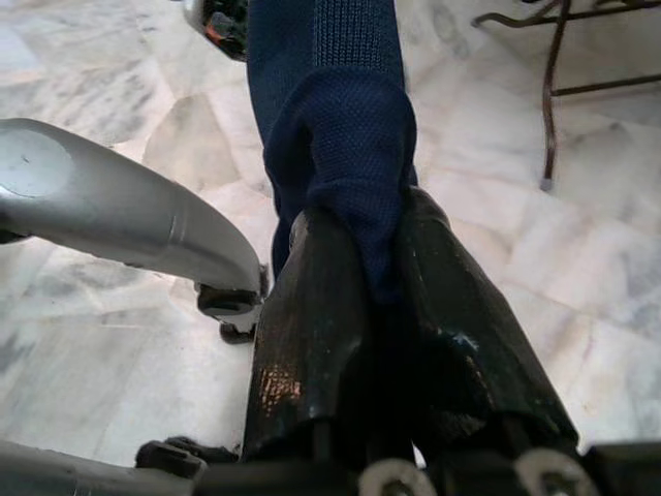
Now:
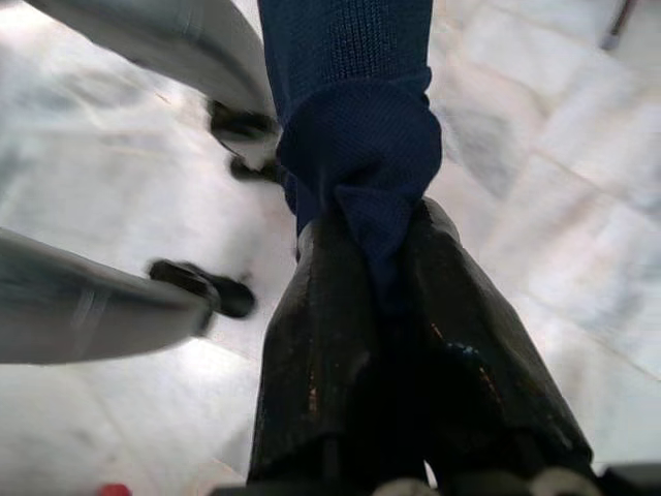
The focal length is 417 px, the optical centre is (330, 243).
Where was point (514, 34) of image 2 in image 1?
[465, 186]
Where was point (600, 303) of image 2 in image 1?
[613, 430]
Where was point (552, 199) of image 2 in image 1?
[534, 326]
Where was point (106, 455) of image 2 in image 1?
out of view
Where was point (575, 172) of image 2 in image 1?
[549, 297]
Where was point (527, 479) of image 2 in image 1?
on the gripper
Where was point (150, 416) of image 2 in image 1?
out of view
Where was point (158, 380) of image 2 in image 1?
out of view
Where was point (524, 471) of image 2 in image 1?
on the gripper
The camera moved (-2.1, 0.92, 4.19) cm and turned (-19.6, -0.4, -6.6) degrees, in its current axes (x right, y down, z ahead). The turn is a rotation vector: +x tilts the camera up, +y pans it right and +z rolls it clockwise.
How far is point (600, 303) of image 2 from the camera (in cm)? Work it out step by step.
Match in image 1: (613, 430)
Lens distortion: small
Without the rotation = (613, 430) rotated by (19.6, 0.4, 6.6) degrees = (576, 305)
Disparity in x = 576 − 600 = -24 px
Pixels from centre = 576 − 330 = 246 px
Depth = (focal length × move right − pixels from centre × move ahead) / disparity = (417 × (-2.1) − 246 × 4.19) / (-24) = (-875.7 − 1030.74) / (-24) = -1906.44 / (-24) = 79.4 cm
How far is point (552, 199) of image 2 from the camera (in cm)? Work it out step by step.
Match in image 1: (534, 326)
Lens distortion: small
Without the rotation = (534, 326) rotated by (19.6, 0.4, 6.6) degrees = (531, 205)
Disparity in x = 531 − 552 = -21 px
Pixels from centre = 531 − 330 = 201 px
Depth = (focal length × move right − pixels from centre × move ahead) / disparity = (417 × (-2.1) − 201 × 4.19) / (-21) = (-875.7 − 842.19) / (-21) = -1717.89 / (-21) = 81.8 cm
